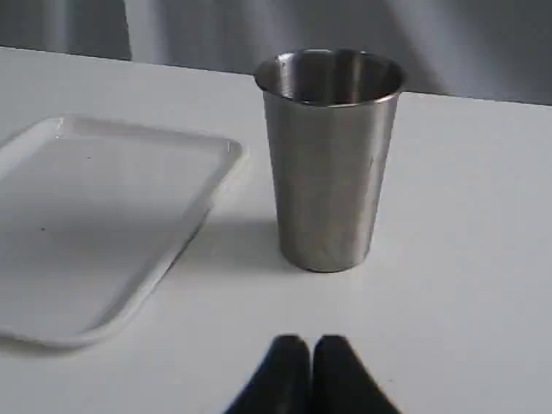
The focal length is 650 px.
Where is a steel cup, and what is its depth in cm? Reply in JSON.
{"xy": [330, 158], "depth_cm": 37.0}
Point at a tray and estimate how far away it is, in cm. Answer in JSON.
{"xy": [40, 232], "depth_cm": 44.8}
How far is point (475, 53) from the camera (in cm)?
112.7
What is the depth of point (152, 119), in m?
0.608
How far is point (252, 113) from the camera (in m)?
0.630
